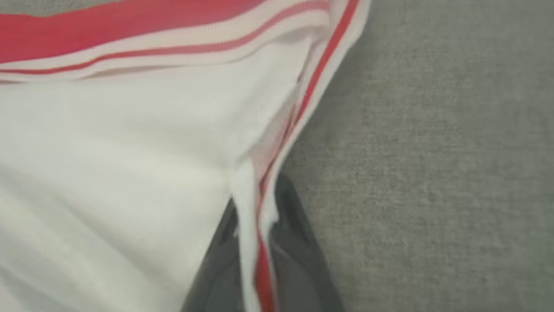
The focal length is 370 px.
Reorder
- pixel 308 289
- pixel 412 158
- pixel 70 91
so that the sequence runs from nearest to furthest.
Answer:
1. pixel 308 289
2. pixel 412 158
3. pixel 70 91

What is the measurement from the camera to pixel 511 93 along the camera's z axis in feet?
0.31

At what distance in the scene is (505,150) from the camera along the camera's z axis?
0.09 metres

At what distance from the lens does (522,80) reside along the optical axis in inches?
3.81

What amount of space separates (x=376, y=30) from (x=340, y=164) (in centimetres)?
4.6

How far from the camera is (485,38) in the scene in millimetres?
105

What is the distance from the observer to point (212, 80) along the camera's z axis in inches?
4.30

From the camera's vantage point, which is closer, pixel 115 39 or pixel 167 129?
pixel 167 129

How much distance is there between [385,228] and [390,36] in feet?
0.19

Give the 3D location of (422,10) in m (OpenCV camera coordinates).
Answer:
(0.044, -0.044, 0.113)

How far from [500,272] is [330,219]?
37 mm

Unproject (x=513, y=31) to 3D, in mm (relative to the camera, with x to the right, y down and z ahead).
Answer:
(66, -35, 104)

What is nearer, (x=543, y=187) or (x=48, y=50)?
(x=543, y=187)

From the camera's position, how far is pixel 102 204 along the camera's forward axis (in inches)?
3.85

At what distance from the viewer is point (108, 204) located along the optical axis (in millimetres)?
98

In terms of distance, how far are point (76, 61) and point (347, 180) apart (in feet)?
0.33

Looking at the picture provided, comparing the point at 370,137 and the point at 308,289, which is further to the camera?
the point at 370,137

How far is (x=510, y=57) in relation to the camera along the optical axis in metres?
0.10

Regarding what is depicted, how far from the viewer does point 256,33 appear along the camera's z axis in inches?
4.39

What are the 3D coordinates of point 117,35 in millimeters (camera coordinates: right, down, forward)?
(-57, -43, 127)

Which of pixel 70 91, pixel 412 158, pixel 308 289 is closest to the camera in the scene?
pixel 308 289

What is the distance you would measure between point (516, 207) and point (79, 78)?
0.13 metres

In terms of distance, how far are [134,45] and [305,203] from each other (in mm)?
80
